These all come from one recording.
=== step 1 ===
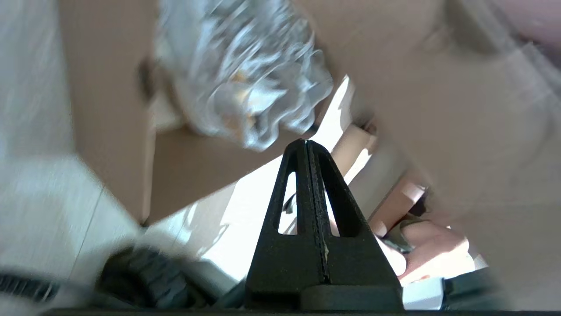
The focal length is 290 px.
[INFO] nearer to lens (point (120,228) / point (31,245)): Point (31,245).
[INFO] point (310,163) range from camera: 11 centimeters.
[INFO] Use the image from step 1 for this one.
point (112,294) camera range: 43 centimeters.
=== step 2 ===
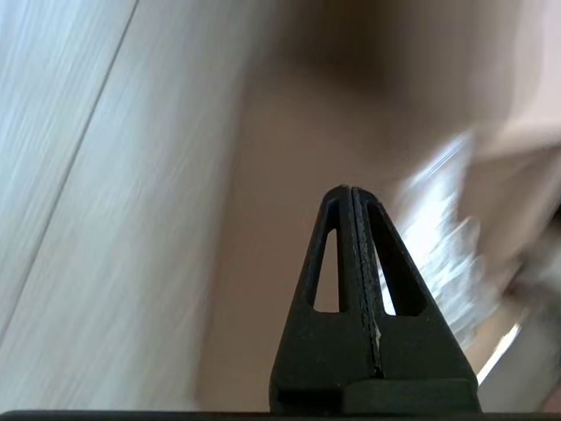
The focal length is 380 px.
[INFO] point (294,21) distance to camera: 22 centimeters.
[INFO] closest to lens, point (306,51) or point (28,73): Point (28,73).
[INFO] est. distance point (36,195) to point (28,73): 5 centimeters.
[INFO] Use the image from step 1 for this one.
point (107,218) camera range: 39 centimeters.
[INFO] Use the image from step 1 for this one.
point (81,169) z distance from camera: 31 centimeters.
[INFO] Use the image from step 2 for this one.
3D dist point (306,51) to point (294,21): 2 centimeters.
